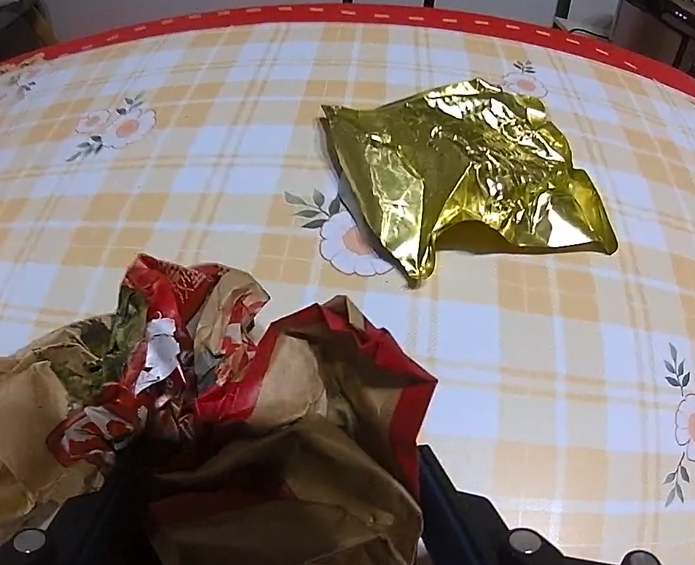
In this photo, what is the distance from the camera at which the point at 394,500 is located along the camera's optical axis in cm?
9.1

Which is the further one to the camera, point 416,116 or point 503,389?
point 416,116

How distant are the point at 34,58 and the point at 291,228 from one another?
40.0 centimetres

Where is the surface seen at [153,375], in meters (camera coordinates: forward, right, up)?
(0.107, -0.050, -0.024)

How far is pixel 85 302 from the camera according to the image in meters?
0.184

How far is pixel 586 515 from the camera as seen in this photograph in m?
0.134

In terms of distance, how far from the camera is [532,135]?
211 mm

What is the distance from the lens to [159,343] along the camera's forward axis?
0.114m

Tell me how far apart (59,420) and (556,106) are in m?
0.310

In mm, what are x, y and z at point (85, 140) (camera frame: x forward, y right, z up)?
(251, -168, 100)

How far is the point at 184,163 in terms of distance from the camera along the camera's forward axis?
0.229m

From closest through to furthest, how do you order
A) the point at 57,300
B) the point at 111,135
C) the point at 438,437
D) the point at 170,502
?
the point at 170,502 < the point at 438,437 < the point at 57,300 < the point at 111,135

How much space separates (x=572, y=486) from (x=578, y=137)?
0.199m

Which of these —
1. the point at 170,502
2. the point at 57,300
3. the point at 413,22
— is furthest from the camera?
the point at 413,22

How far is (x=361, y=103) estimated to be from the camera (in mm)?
252

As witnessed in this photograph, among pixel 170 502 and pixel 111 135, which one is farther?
pixel 111 135

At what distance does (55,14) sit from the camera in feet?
2.892

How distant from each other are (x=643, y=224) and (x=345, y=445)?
0.685 feet

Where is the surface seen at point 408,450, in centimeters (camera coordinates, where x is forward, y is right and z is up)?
(10.1, 1.5, -3.9)

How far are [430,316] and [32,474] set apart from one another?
0.151m

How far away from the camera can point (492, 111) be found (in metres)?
0.216

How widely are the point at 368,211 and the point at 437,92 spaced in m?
0.088

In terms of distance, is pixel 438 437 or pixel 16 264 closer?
pixel 438 437
